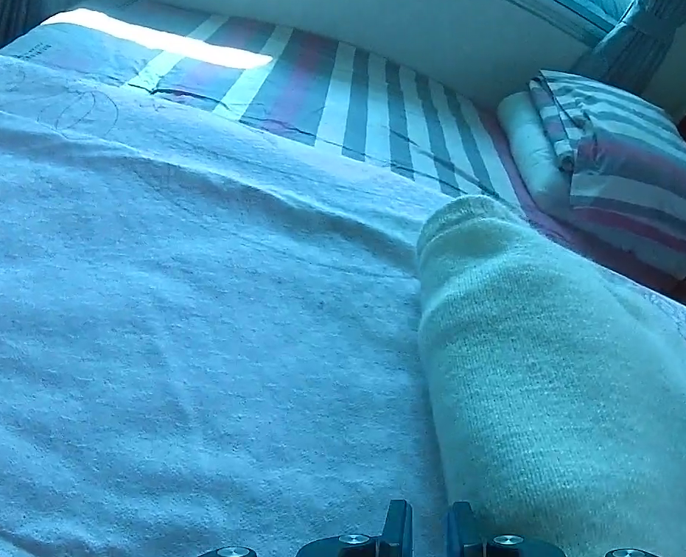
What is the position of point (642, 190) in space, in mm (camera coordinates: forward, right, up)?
(1134, 674, 230)

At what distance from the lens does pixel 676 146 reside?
4.063 feet

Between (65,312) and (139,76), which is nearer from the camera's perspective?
(65,312)

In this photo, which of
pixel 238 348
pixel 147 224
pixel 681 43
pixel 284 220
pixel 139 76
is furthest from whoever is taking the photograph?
pixel 681 43

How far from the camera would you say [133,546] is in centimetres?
12.5

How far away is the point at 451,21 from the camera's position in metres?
1.630

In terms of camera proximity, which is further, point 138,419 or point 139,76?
point 139,76

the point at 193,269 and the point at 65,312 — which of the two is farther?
the point at 193,269

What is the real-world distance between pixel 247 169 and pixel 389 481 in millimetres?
179

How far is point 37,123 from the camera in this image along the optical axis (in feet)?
0.833

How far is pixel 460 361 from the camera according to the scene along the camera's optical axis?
0.183m

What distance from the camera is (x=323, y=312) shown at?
22.0cm

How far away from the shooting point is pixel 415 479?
174 mm

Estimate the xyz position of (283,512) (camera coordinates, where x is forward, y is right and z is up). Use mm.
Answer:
(148, -19, -66)

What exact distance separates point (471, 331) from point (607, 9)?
85.23 inches

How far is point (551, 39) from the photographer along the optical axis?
1.639 m

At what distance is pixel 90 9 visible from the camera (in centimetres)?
128.9

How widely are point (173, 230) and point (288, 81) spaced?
1137mm

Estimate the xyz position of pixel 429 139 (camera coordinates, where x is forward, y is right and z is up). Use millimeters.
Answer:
(1286, 197, 337)

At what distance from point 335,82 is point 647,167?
2.616 feet

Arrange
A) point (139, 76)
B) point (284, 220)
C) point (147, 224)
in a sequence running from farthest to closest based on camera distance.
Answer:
point (139, 76) > point (284, 220) > point (147, 224)

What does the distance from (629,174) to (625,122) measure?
0.205 m

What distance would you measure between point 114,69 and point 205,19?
24.01 inches
